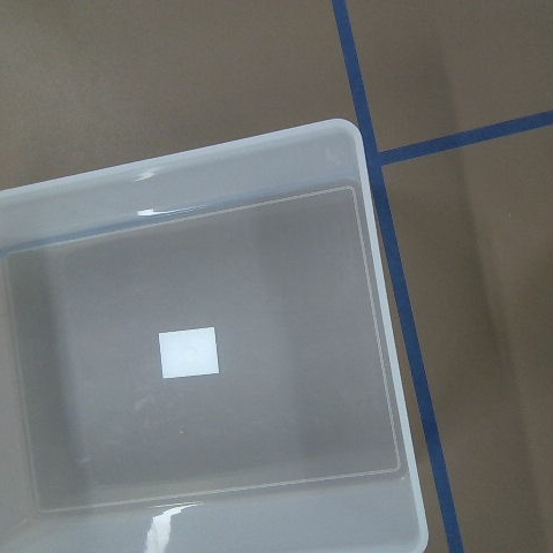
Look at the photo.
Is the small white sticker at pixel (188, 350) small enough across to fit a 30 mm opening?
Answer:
no
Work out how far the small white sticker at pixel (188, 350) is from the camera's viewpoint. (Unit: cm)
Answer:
That's 41 cm.
